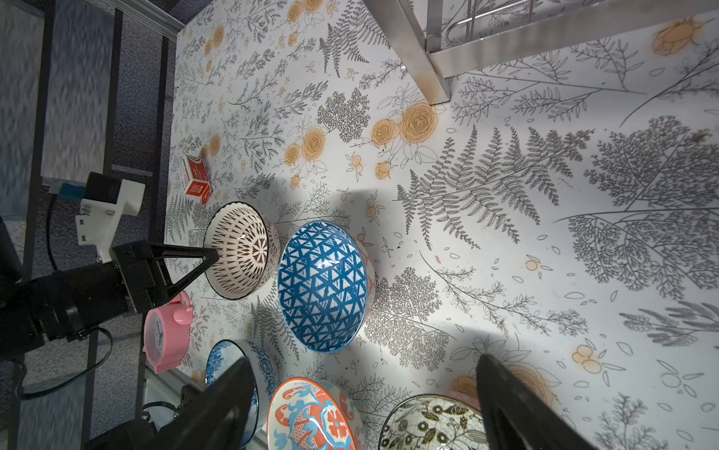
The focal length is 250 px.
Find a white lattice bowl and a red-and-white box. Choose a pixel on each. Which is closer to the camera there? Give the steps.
White lattice bowl: at (243, 236), depth ≈ 36.1 cm
Red-and-white box: at (196, 180), depth ≈ 46.1 cm
Compare the depths: 36.1 < 46.1
Answer: white lattice bowl
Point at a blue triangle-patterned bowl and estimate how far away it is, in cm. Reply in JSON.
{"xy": [325, 277], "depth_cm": 29.5}
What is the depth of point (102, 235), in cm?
27.2
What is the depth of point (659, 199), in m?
0.164
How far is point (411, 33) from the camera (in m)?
0.171
